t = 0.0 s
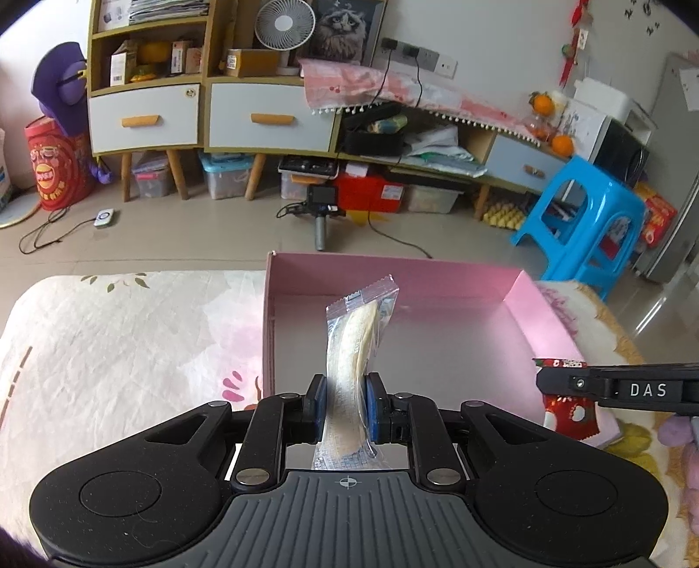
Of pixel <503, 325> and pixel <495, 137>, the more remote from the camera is pixel <495, 137>.
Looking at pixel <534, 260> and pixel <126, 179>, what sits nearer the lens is pixel <126, 179>.
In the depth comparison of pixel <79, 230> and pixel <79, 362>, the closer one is pixel <79, 362>.
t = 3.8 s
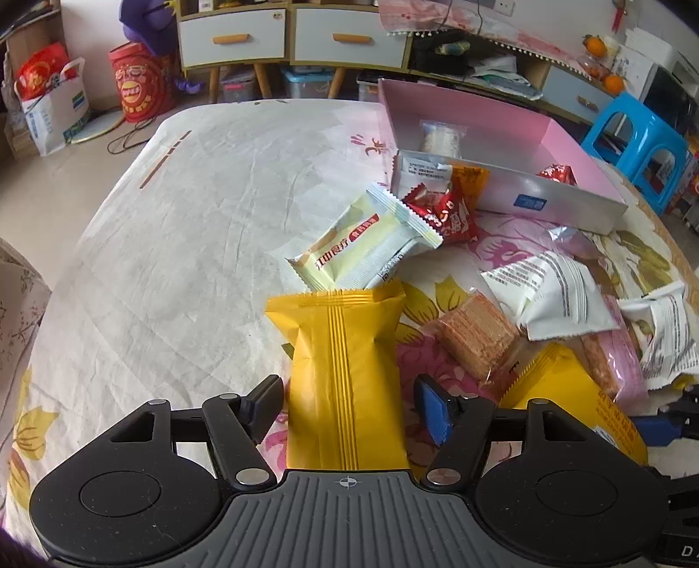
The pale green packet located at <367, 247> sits 0.197 m from the camera.
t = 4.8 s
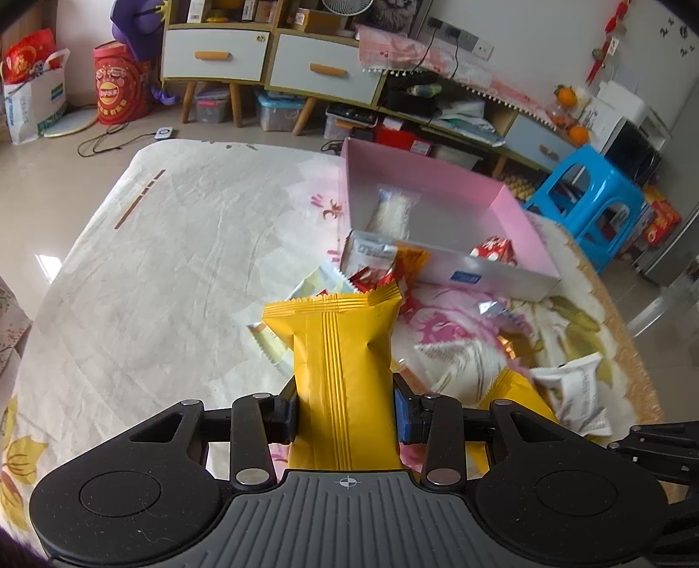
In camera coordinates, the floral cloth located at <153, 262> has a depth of 0.248 m.
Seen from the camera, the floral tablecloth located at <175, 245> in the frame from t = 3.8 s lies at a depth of 0.211 m.
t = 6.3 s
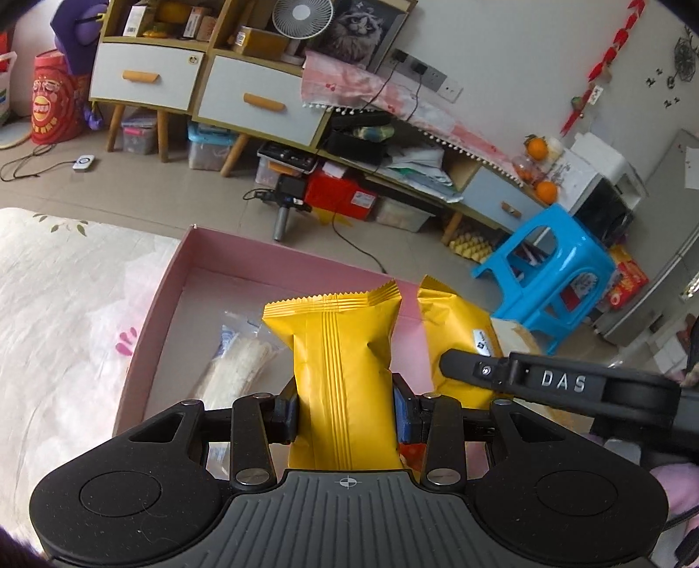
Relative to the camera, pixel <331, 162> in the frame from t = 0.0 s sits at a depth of 0.965 m.
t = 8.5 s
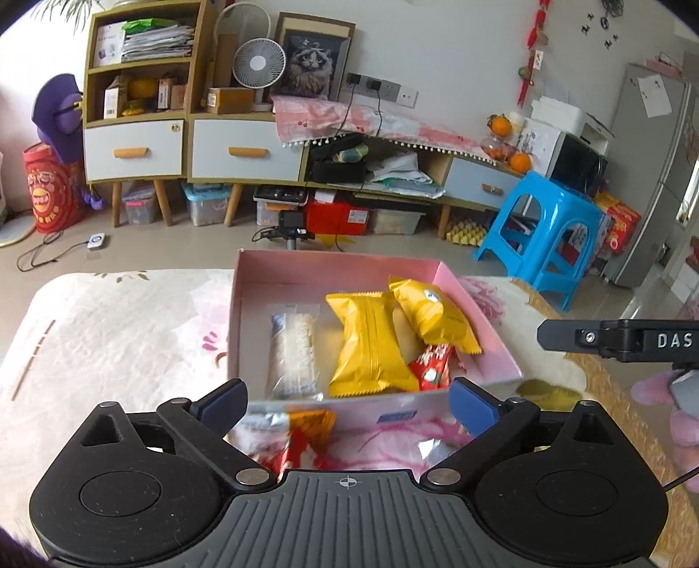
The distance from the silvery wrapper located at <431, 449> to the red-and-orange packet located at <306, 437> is 0.093 m.
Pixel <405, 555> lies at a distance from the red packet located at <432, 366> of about 0.244 m.
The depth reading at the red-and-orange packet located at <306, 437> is 0.202 m.
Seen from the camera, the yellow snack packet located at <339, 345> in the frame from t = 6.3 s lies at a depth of 0.132 m.
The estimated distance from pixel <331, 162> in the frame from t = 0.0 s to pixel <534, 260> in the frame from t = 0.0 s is 0.843 m.
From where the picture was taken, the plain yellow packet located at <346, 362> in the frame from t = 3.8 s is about 0.126 m away.
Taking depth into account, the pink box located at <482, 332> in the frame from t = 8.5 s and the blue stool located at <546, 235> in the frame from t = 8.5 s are 0.870 m apart.
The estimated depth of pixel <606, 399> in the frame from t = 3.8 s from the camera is 0.122 m.
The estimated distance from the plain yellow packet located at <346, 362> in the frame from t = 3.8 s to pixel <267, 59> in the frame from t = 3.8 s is 1.119 m.
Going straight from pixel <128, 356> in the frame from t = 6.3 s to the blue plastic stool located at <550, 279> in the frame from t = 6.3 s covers 1.083 m.
